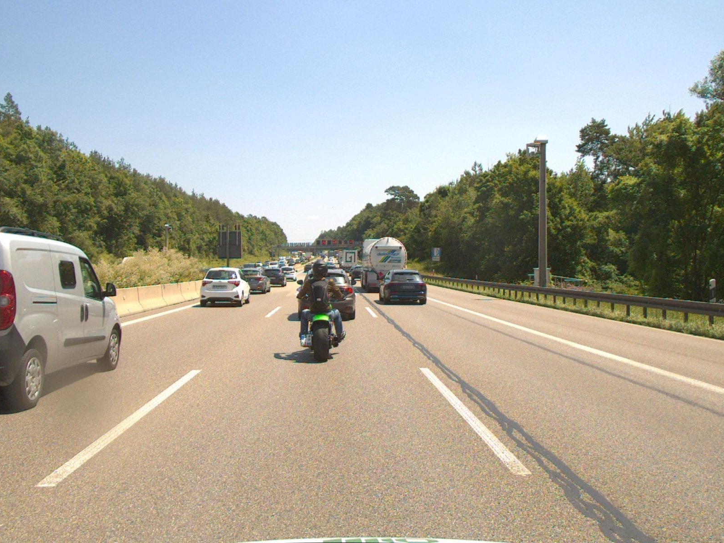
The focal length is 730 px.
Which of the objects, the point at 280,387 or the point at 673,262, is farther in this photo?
the point at 673,262

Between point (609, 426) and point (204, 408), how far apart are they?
13.9 feet

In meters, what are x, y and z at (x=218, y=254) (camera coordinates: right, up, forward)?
(-11.08, 1.20, 56.10)

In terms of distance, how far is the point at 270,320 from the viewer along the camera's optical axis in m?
21.6

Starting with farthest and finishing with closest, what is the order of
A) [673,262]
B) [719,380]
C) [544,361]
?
1. [673,262]
2. [544,361]
3. [719,380]

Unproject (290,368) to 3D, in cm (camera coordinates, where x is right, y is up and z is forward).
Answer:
(-110, -142, 1119)

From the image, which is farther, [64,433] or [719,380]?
[719,380]

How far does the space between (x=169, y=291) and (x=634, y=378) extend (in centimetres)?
2243

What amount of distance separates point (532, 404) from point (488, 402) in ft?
1.65

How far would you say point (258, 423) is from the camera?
7206mm

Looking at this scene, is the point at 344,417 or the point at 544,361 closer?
the point at 344,417

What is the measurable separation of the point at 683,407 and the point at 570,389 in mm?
1538

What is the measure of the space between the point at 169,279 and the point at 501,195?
43985 millimetres

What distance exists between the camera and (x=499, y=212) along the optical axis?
69.5 metres

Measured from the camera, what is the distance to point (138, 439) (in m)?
6.52

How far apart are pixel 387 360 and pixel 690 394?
483 cm

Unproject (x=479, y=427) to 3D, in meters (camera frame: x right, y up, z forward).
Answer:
(1.13, -1.43, 7.08)

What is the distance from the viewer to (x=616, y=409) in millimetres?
8088

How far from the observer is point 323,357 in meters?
11.9

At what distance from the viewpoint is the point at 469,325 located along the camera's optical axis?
20.1 metres

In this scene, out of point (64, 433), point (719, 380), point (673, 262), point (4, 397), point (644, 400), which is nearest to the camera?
point (64, 433)

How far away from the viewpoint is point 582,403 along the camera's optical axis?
28.0ft

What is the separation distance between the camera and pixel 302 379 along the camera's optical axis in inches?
402
